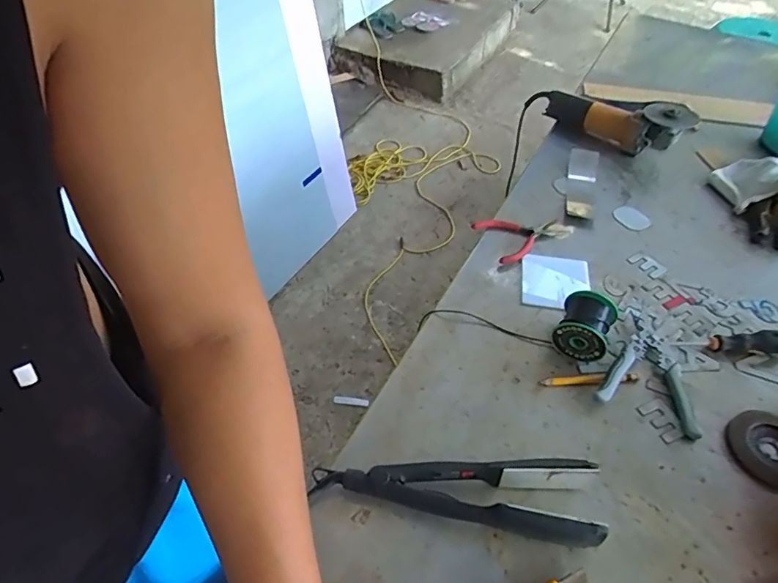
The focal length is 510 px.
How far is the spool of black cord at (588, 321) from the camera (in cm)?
70.1
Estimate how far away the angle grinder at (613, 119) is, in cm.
103.4
